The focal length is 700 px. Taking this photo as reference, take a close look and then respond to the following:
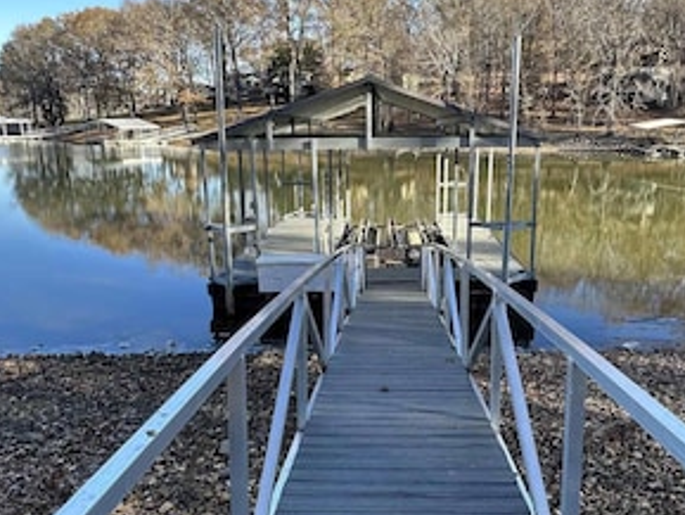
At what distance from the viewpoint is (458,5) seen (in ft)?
163

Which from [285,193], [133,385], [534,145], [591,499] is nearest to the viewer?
[591,499]

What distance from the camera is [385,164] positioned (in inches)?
1477

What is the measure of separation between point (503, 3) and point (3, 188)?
112ft

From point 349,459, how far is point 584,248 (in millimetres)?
13481

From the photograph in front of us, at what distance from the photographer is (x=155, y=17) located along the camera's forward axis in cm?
6270

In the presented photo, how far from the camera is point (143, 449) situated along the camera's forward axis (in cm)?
160

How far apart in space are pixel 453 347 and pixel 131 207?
20.3 metres

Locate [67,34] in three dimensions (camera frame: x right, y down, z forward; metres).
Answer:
(-27.86, -22.71, 74.09)

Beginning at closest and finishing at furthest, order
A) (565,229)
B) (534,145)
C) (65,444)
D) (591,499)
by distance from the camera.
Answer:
1. (591,499)
2. (65,444)
3. (534,145)
4. (565,229)

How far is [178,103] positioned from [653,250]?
2564 inches

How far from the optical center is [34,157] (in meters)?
49.3

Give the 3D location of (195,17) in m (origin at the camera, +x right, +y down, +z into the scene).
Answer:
(-11.74, -19.37, 58.10)

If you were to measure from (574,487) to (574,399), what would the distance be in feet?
1.09

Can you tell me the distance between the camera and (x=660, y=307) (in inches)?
459

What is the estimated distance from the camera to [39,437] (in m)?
6.12

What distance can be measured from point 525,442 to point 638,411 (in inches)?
50.1

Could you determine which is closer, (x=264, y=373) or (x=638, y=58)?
(x=264, y=373)

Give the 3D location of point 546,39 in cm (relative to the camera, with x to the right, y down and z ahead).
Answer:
(1424, -1511, 4798)

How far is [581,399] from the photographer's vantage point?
2.36 metres

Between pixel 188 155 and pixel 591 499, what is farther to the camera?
pixel 188 155

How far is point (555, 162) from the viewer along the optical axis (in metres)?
34.9
